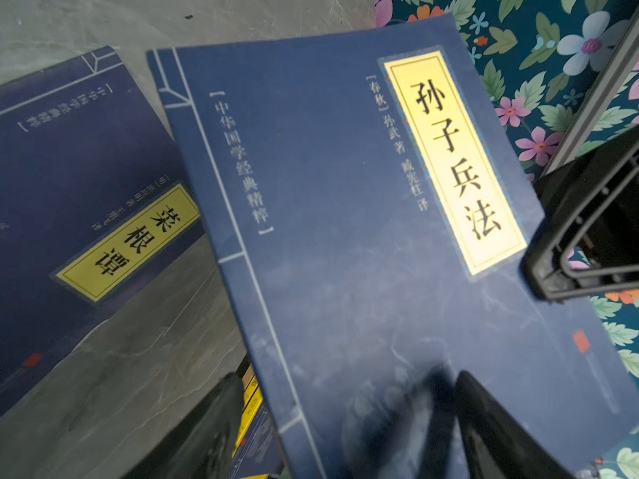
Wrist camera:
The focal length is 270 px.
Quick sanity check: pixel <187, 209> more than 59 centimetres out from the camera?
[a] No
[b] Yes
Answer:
[a] No
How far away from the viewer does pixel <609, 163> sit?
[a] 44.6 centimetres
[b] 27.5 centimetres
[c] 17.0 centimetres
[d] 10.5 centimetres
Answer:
[d] 10.5 centimetres
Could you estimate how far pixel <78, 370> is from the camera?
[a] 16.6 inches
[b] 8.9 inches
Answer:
[b] 8.9 inches
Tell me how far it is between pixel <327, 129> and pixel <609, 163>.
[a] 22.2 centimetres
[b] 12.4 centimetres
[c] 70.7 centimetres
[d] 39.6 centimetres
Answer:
[b] 12.4 centimetres
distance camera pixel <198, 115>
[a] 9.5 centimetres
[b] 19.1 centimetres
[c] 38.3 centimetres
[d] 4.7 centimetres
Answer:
[a] 9.5 centimetres
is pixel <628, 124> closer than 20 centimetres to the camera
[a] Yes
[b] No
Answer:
[b] No
